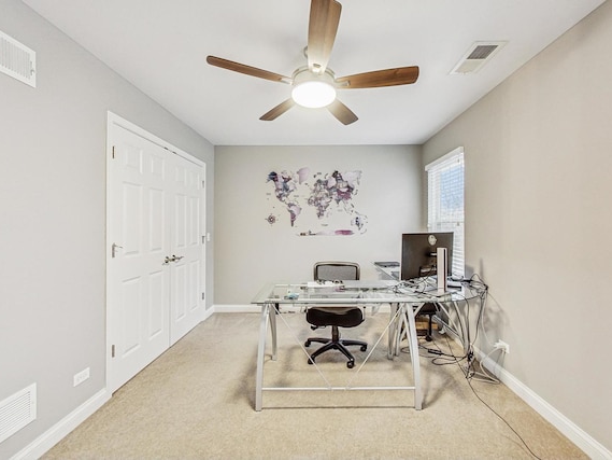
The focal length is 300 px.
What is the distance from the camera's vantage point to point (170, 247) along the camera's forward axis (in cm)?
326

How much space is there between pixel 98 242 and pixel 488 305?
3.17m

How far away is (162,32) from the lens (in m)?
1.90

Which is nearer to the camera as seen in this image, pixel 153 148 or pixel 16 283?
pixel 16 283

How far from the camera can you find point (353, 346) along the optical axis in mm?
3146

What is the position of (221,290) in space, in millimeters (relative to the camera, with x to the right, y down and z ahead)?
(-1258, 900, 4537)

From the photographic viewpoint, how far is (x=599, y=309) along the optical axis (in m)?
1.57

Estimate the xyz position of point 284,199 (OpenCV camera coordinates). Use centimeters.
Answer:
(-31, -44, 444)

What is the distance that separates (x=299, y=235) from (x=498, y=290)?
2657mm

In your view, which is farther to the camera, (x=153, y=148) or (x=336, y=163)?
(x=336, y=163)

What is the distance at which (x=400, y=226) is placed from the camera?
4.41m

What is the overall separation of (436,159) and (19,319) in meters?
4.06

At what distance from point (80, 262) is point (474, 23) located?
287 centimetres

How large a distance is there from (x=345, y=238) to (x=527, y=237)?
2519 mm

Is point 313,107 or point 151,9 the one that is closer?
point 151,9

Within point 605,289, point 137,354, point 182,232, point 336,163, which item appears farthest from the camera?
point 336,163

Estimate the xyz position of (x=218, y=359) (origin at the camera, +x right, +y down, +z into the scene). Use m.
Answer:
(-0.84, 1.26, 2.96)

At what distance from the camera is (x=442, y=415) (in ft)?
6.55

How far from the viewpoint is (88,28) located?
1878 millimetres

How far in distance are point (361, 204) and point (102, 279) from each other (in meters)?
3.26

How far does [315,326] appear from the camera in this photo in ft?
10.2

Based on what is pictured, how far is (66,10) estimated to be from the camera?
172cm

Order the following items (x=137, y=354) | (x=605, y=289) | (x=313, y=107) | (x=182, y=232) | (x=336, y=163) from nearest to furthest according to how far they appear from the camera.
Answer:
(x=605, y=289)
(x=313, y=107)
(x=137, y=354)
(x=182, y=232)
(x=336, y=163)
